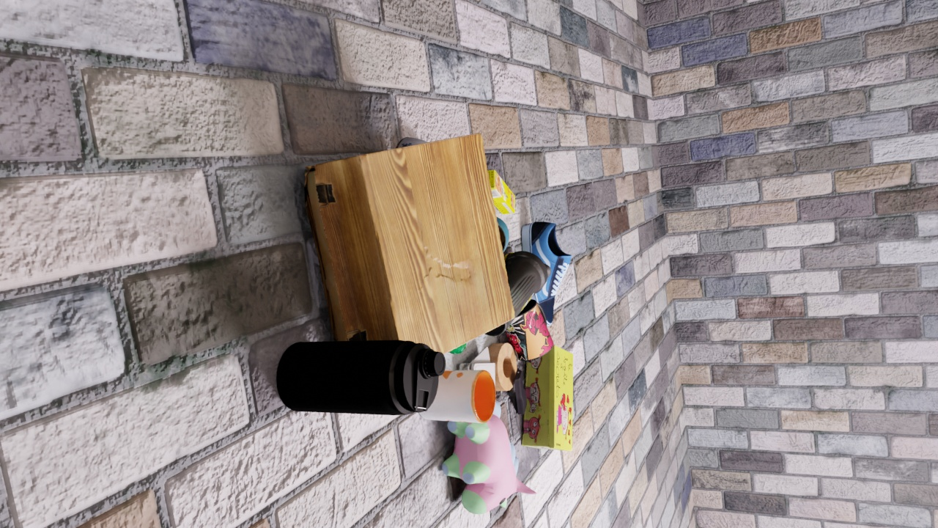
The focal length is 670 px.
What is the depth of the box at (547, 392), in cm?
148.6
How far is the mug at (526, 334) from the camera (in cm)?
138.0
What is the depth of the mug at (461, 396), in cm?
108.0
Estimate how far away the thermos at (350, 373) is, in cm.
79.2
